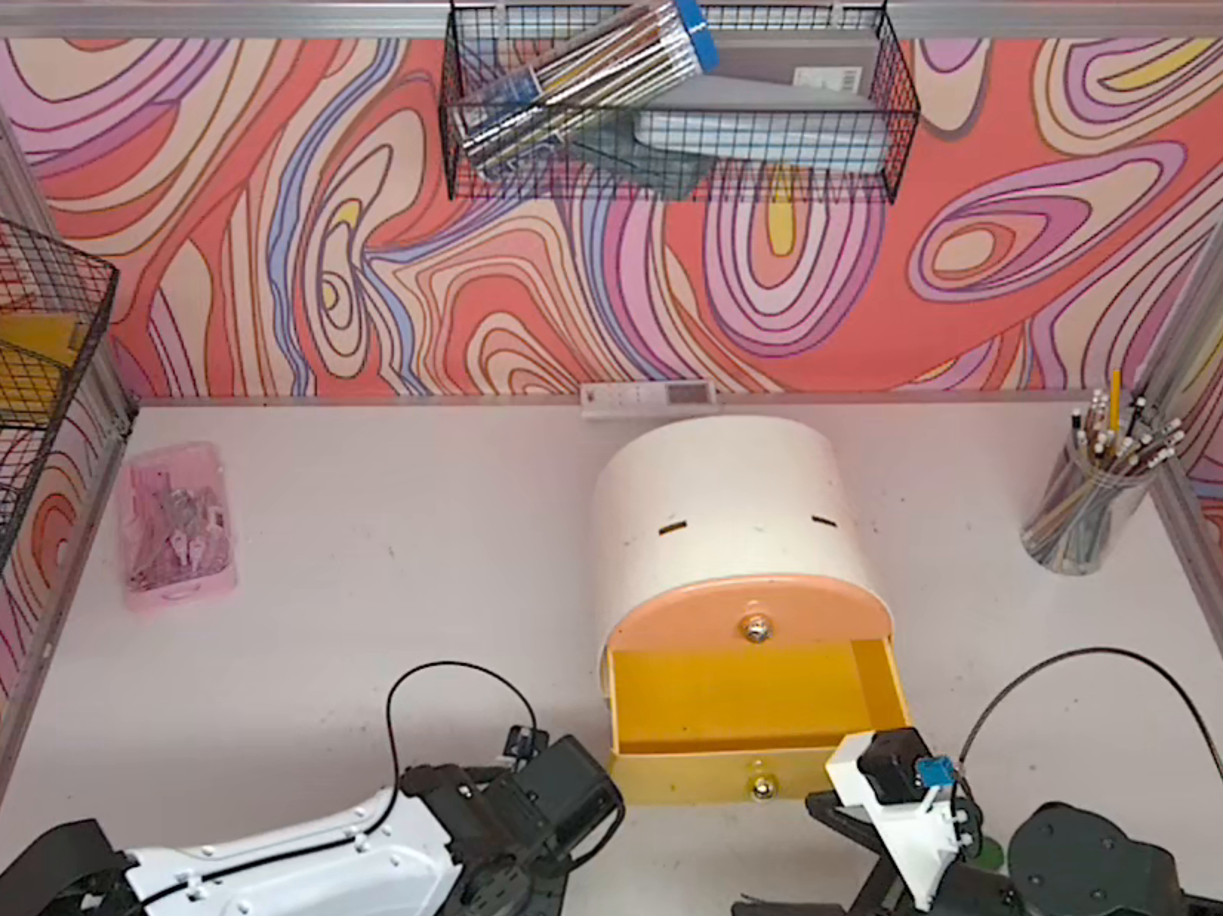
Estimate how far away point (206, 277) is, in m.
1.13
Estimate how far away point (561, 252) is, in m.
1.13
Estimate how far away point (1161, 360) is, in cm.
121.5
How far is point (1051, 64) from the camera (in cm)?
98.0
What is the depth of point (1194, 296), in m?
1.15
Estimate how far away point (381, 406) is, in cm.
125.8
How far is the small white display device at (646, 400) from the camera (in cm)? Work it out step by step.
Opposite edges: (577, 403), (716, 397)
True size ~ 15.6 cm
Apparent size = sqrt((716 - 577)**2 + (403 - 397)**2) = 139 px
Focal length ~ 1090 px
Distance = focal length * true size / apparent size = 1090 * 15.6 / 139 = 122.3 cm
